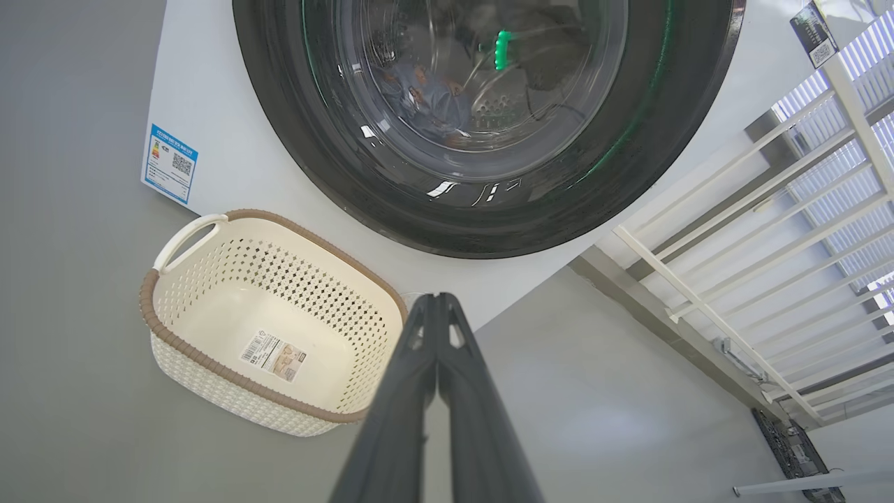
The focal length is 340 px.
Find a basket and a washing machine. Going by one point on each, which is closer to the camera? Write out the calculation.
Basket: pixel (274, 318), depth ~ 50.8 cm
Washing machine: pixel (457, 130), depth ~ 42.3 cm
Compare the depths: 42.3 < 50.8
Closer to the camera: washing machine
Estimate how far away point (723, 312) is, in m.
1.496
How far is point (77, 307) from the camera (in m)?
0.377
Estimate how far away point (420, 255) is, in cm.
51.1
